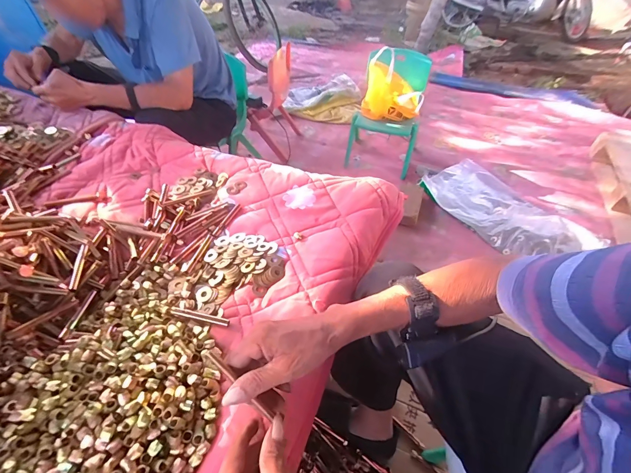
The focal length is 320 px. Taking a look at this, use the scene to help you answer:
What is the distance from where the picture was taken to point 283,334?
0.328m

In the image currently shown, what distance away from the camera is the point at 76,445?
0.326 metres

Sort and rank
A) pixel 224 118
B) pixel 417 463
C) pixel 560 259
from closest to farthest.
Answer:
pixel 560 259 → pixel 417 463 → pixel 224 118

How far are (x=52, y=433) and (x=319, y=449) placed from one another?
19.46 inches

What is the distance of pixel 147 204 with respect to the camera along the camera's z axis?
612 mm

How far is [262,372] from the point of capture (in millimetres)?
313

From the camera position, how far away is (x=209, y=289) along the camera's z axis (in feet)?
1.609

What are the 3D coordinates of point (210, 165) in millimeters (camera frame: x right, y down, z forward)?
(-233, -159, 702)

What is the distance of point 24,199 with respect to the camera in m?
0.621

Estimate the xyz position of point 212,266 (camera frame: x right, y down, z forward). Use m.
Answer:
(-0.168, 0.049, 0.516)

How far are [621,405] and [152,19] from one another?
1228mm

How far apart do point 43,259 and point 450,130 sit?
2.341 m

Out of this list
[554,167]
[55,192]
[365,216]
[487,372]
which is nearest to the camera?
[487,372]

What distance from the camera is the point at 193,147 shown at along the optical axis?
71.9 cm

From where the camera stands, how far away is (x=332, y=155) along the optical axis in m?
1.700

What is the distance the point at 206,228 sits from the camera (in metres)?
0.580

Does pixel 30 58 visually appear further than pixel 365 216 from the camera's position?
Yes

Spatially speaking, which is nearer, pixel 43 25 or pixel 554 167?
pixel 43 25

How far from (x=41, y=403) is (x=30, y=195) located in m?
0.488

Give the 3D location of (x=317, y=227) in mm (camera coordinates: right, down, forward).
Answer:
(3, -17, 572)

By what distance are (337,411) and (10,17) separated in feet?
6.178

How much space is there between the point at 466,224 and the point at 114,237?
1338mm

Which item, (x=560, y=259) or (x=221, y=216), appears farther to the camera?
(x=221, y=216)
